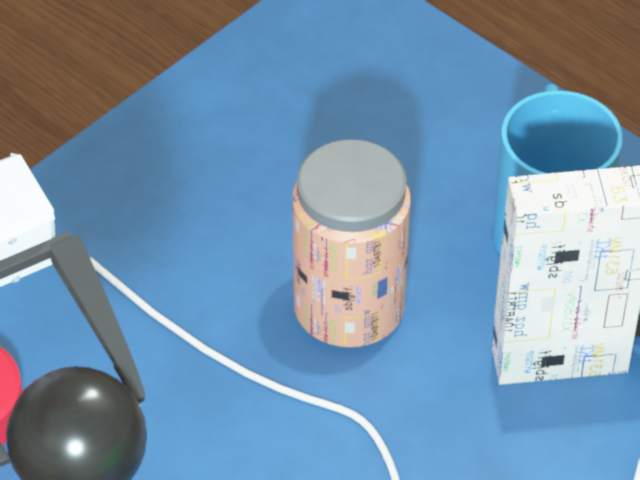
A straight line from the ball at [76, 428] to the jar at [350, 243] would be 0.5 meters long.
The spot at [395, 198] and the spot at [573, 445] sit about 0.2 meters from each other.
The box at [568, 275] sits 1.5 meters from the camera.
